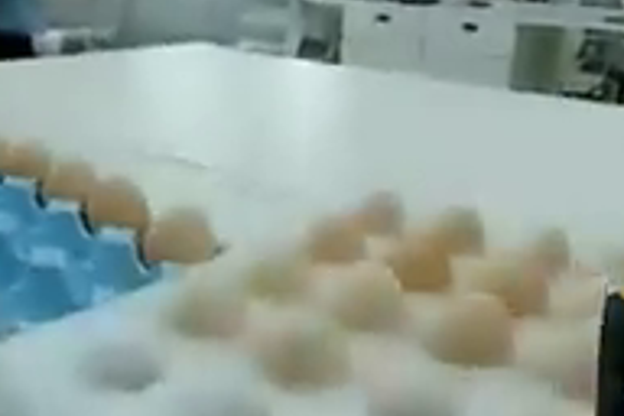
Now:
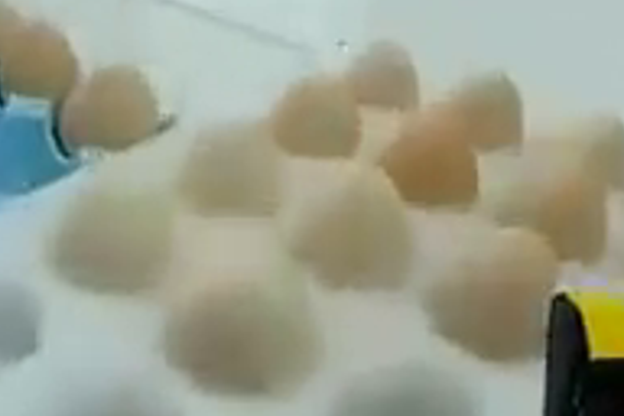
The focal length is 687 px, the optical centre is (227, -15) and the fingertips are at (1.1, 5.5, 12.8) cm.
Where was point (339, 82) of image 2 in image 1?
[350, 215]
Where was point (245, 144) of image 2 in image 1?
[288, 256]
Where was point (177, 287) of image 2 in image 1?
[253, 344]
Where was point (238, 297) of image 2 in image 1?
[299, 344]
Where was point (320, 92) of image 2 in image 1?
[337, 222]
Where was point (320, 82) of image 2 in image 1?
[334, 219]
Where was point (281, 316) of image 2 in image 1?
[328, 356]
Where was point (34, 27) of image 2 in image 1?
[110, 181]
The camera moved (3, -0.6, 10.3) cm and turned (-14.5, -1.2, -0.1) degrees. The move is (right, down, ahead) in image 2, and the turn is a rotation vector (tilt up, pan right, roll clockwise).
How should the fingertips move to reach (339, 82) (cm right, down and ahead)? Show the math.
Match in image 1: (350, 215)
Lens distortion: too large to triangulate
Estimated depth ≈ 28.1 cm
Right of the camera = (x - centre x) * depth / focal length = (339 - 227) * 28.1 / 687 = 4.6 cm
Down from the camera = (y - centre y) * depth / focal length = (82 - (-15)) * 28.1 / 687 = 4.0 cm
From the fingertips = (right, down, depth) - fingertips = (4.6, 4.0, 28.1) - (1.1, 5.5, 12.8) = (3.5, -1.5, 15.3) cm
Is that point where the fingertips would close? no
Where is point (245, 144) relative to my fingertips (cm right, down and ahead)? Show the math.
Match in image 1: (288, 256)
Lens distortion: too large to triangulate
Estimated depth ≈ 24.0 cm
Right of the camera = (x - centre x) * depth / focal length = (245 - 227) * 24.0 / 687 = 0.6 cm
Down from the camera = (y - centre y) * depth / focal length = (144 - (-15)) * 24.0 / 687 = 5.6 cm
From the fingertips = (right, down, depth) - fingertips = (0.6, 5.6, 24.0) - (1.1, 5.5, 12.8) = (-0.5, 0.1, 11.2) cm
Is that point where the fingertips would close? no
